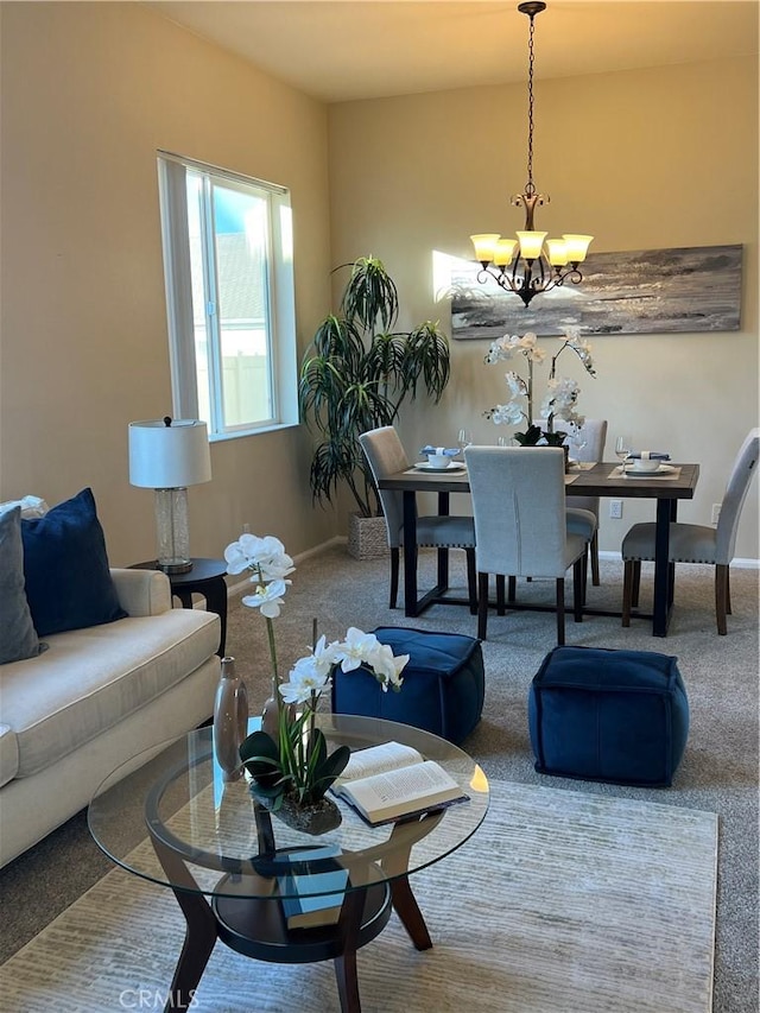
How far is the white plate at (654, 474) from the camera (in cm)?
438.7
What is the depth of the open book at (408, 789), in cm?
195.8
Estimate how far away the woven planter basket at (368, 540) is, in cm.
587.5
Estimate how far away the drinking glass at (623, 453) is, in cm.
437.1
